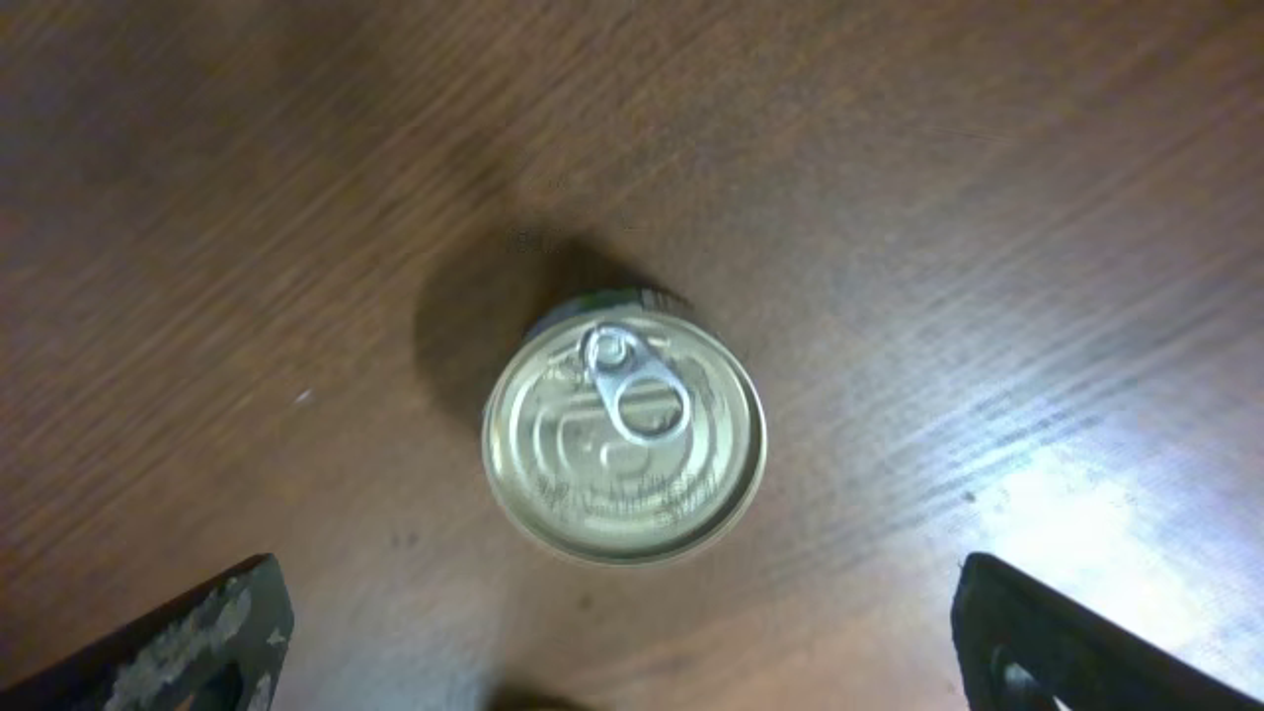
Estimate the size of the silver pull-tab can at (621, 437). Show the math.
Real span: about 7.7 cm
Opposite edges: (528, 339), (716, 536)
Span in pixels = sqrt((716 - 528)^2 + (536 - 339)^2) = 272 px
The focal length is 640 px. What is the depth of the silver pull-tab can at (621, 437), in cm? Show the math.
Distance from the camera = focal length * real span / span in pixels = 640 * 7.7 / 272 = 18.1 cm
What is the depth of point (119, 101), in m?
0.18
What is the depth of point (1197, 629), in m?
0.23
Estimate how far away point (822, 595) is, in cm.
22.7
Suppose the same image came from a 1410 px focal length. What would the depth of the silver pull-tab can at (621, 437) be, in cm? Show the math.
Distance from the camera = focal length * real span / span in pixels = 1410 * 7.7 / 272 = 39.9 cm
